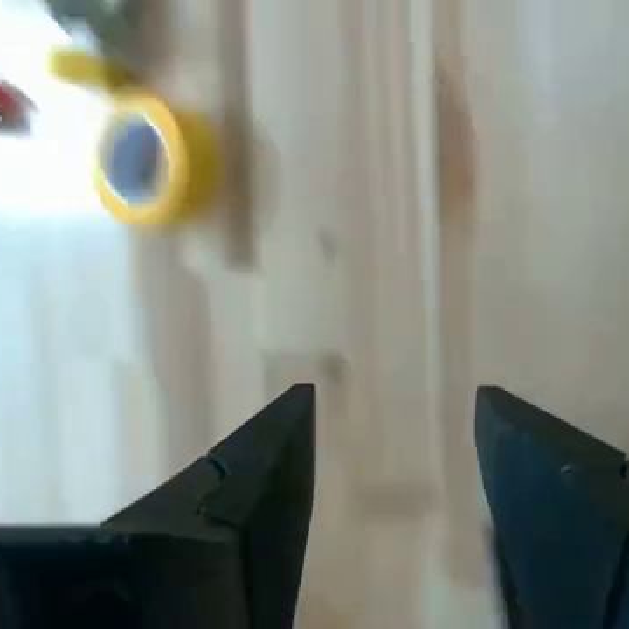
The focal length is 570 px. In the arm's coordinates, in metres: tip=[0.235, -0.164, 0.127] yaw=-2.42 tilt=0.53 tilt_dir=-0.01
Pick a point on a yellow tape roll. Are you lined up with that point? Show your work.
Yellow tape roll: at (156, 156)
Spot straight below the gripper: (493, 365)
Gap right in the image ≈ -0.151 m
Gap up in the image ≈ 0.096 m
Image right, in the arm's axes = (cos(yaw), sin(yaw)) = (cos(-2.42), sin(-2.42)) = (-0.751, -0.661)
Image up, in the arm's axes = (-sin(yaw), cos(yaw)) = (0.661, -0.751)
Move = gap right × image right + gap up × image up = -0.151 × (-0.751, -0.661) + 0.096 × (0.661, -0.751) = (0.177, 0.028) m
Goal = tip + move = (0.235, -0.164) + (0.177, 0.028) = (0.412, -0.136) m
Distance to move = √(0.177² + 0.028²) = 0.179 m
Lined up (within 0.02 m)? 0.179 ≥ 0.02, so no
